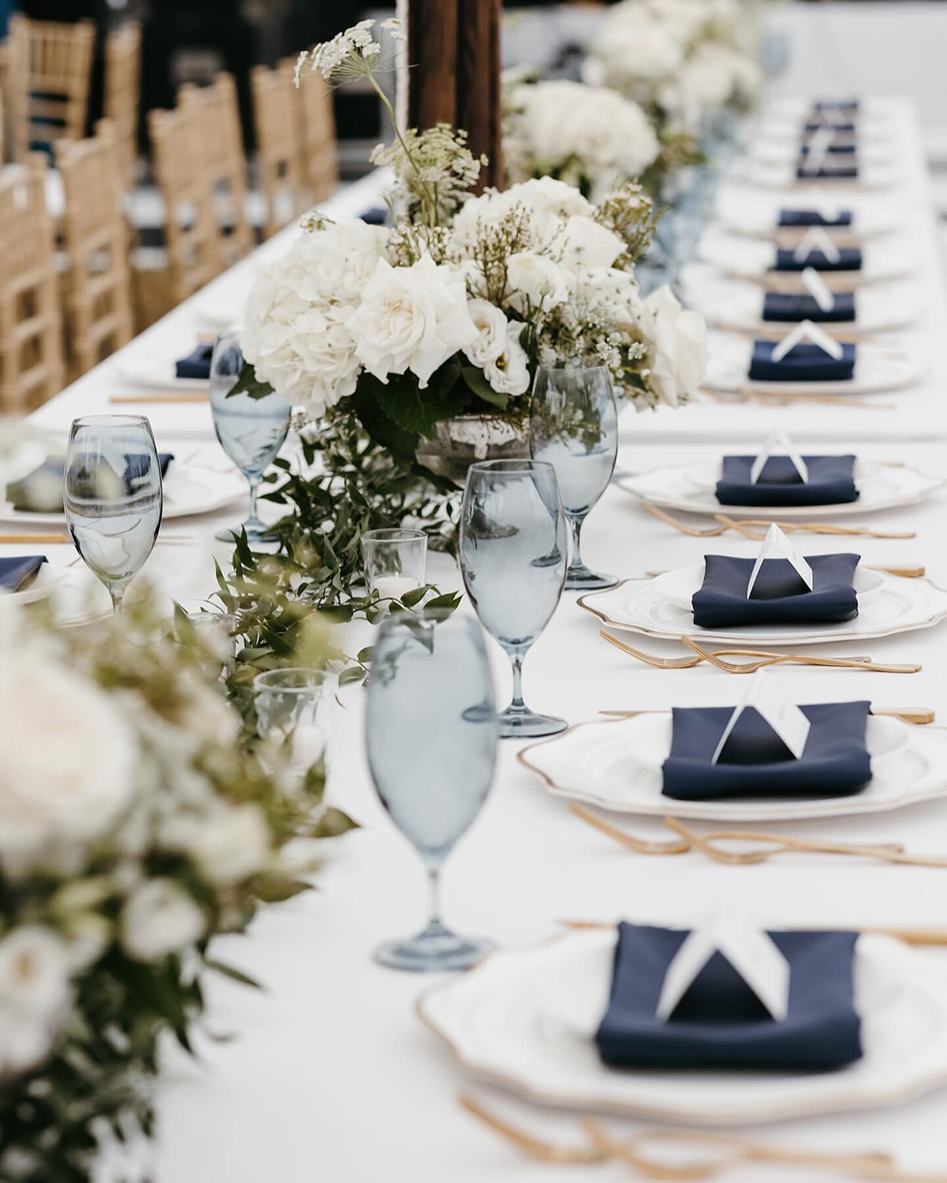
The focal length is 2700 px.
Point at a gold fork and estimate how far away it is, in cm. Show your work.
Pixel: (767, 523)
Edge pixels: (642, 504), (917, 535)
Size in the image = sqrt((917 - 642)^2 + (535 - 504)^2) = 277 px
Real size: about 21.8 cm
Depth = focal length * real size / size in the image = 2700 * 21.8 / 277 = 212.5 cm
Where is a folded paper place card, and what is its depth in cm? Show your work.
Pixel: (740, 957)
Edge pixels: (670, 963), (788, 963)
Size in the image = 788 - 670 = 118 px
Real size: about 5.7 cm
Depth = focal length * real size / size in the image = 2700 * 5.7 / 118 = 130.4 cm
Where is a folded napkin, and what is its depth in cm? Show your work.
Pixel: (730, 1007)
Edge pixels: (607, 1009), (853, 1007)
Size in the image = sqrt((853 - 607)^2 + (1009 - 1007)^2) = 246 px
Real size: about 11.7 cm
Depth = focal length * real size / size in the image = 2700 * 11.7 / 246 = 128.4 cm
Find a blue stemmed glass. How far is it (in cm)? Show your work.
Pixel: (430, 755)
Edge pixels: (430, 613), (433, 971)
Size in the image = sqrt((433 - 430)^2 + (971 - 613)^2) = 358 px
Real size: about 17.7 cm
Depth = focal length * real size / size in the image = 2700 * 17.7 / 358 = 133.5 cm
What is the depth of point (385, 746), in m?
1.333
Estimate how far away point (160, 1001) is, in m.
1.182
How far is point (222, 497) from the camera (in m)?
2.221
